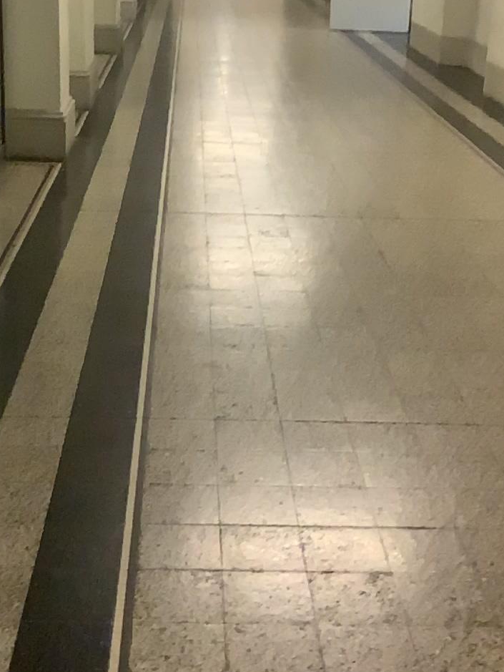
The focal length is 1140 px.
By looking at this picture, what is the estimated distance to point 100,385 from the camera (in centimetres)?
366

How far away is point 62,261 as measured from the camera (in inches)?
185

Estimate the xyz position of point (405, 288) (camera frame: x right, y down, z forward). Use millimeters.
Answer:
(616, -191, 4584)

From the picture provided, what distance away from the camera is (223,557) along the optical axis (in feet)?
9.15

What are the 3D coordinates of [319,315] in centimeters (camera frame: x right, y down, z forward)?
(25, -8, 429)

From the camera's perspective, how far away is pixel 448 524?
298 centimetres

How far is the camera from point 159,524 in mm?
2907

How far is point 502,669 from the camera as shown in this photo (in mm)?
2458

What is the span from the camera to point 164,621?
254 cm

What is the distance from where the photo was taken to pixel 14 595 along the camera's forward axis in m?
2.61

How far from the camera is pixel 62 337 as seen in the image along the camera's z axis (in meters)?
4.00
